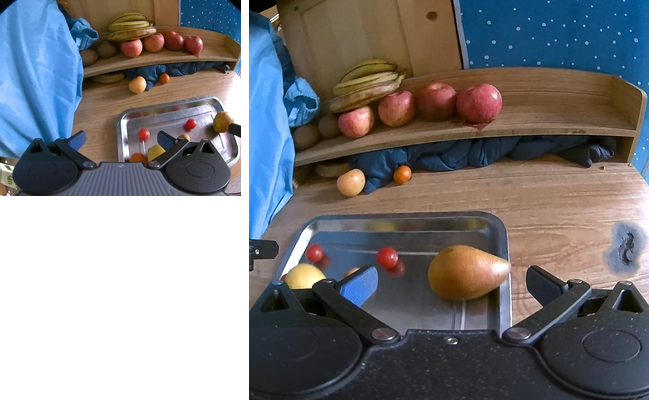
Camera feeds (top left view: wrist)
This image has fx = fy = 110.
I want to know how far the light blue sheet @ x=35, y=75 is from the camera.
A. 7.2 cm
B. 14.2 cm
B
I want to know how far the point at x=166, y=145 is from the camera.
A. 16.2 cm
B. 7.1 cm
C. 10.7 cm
C
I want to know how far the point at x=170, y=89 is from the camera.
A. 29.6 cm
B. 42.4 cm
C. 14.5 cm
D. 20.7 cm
A
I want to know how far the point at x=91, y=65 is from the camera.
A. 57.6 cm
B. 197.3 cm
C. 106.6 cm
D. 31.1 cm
D
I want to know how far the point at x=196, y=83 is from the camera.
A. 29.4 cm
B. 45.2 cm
A
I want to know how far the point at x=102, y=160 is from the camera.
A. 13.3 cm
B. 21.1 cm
B
